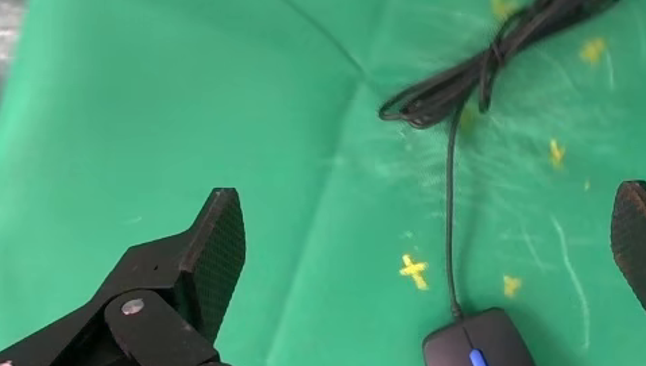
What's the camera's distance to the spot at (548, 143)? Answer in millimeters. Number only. 294
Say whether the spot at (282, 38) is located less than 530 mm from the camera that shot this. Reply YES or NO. YES
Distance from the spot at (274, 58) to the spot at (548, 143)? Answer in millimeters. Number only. 145
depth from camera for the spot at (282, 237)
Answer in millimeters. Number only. 292
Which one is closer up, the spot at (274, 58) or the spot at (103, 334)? spot at (103, 334)
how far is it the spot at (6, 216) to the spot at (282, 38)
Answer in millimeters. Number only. 147
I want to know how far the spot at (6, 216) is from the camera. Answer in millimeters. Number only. 280
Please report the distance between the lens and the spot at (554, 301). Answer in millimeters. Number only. 313
